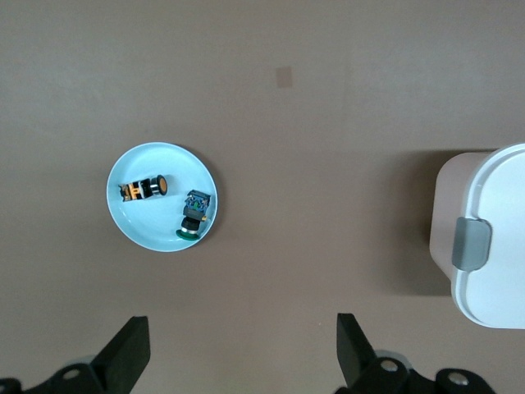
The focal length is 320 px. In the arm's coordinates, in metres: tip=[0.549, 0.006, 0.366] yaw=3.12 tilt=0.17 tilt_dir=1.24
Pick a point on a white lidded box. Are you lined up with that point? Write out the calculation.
White lidded box: pixel (492, 238)
Where the gripper would land: (270, 183)
Offset right in the picture ≈ 0.269 m
Offset up in the picture ≈ -0.040 m
Picture right, in the arm's axes = (cos(yaw), sin(yaw)) = (cos(3.12), sin(3.12)) = (-1.000, 0.022)
Picture up, in the arm's axes = (-sin(yaw), cos(yaw)) = (-0.022, -1.000)
Move = offset right * picture right + offset up * picture up = 0.269 * (-1.000, 0.022) + (-0.040) * (-0.022, -1.000) = (-0.268, 0.046) m
Target = tip + move = (0.549, 0.006) + (-0.268, 0.046) = (0.281, 0.052) m
Length of the move = sqrt((-0.268)^2 + 0.046^2) = 0.272 m
Lined up (within 0.02 m)? 0.272 >= 0.02, so no
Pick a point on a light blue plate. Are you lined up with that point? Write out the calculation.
Light blue plate: pixel (148, 230)
Where the gripper would land: (270, 183)
Offset right in the picture ≈ -0.213 m
Offset up in the picture ≈ -0.080 m
Picture right, in the arm's axes = (cos(yaw), sin(yaw)) = (cos(3.12), sin(3.12)) = (-1.000, 0.022)
Picture up, in the arm's axes = (-sin(yaw), cos(yaw)) = (-0.022, -1.000)
Move = offset right * picture right + offset up * picture up = -0.213 * (-1.000, 0.022) + (-0.080) * (-0.022, -1.000) = (0.215, 0.075) m
Target = tip + move = (0.549, 0.006) + (0.215, 0.075) = (0.764, 0.081) m
Length of the move = sqrt(0.215^2 + 0.075^2) = 0.228 m
Lined up (within 0.02 m)? 0.228 >= 0.02, so no
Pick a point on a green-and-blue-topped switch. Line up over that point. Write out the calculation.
Green-and-blue-topped switch: pixel (195, 215)
Where the gripper would land: (270, 183)
Offset right in the picture ≈ -0.121 m
Offset up in the picture ≈ -0.047 m
Picture right, in the arm's axes = (cos(yaw), sin(yaw)) = (cos(3.12), sin(3.12)) = (-1.000, 0.022)
Picture up, in the arm's axes = (-sin(yaw), cos(yaw)) = (-0.022, -1.000)
Move = offset right * picture right + offset up * picture up = -0.121 * (-1.000, 0.022) + (-0.047) * (-0.022, -1.000) = (0.122, 0.044) m
Target = tip + move = (0.549, 0.006) + (0.122, 0.044) = (0.671, 0.050) m
Length of the move = sqrt(0.122^2 + 0.044^2) = 0.130 m
Lined up before the move (within 0.02 m)? 0.130 >= 0.02, so no
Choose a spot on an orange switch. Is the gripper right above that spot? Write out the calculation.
Orange switch: pixel (144, 188)
Where the gripper would land: (270, 183)
Offset right in the picture ≈ -0.197 m
Offset up in the picture ≈ 0.001 m
Picture right, in the arm's axes = (cos(yaw), sin(yaw)) = (cos(3.12), sin(3.12)) = (-1.000, 0.022)
Picture up, in the arm's axes = (-sin(yaw), cos(yaw)) = (-0.022, -1.000)
Move = offset right * picture right + offset up * picture up = -0.197 * (-1.000, 0.022) + 0.001 * (-0.022, -1.000) = (0.197, -0.005) m
Target = tip + move = (0.549, 0.006) + (0.197, -0.005) = (0.746, 0.001) m
Length of the move = sqrt(0.197^2 + (-0.005)^2) = 0.197 m
Lined up (within 0.02 m)? 0.197 >= 0.02, so no
